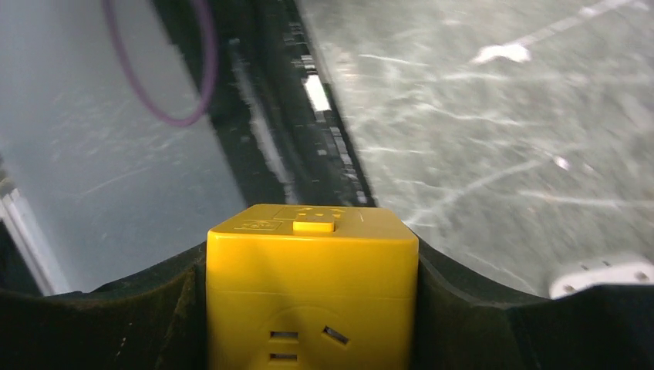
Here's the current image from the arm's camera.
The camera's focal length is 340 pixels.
The distance from the camera to the surface at (168, 213) comes out to 37cm.
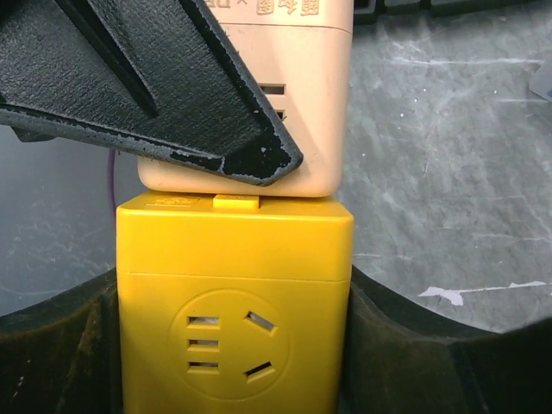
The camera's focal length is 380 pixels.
The distance from the camera to the surface at (366, 64) comes out to 33cm.
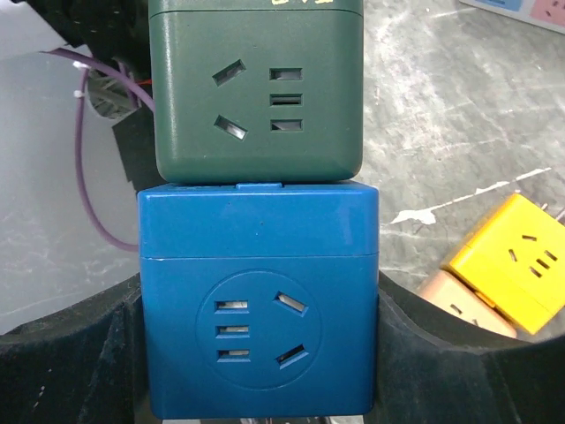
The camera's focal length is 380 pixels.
The distance from the camera to the surface at (564, 125) comes out to 26cm.
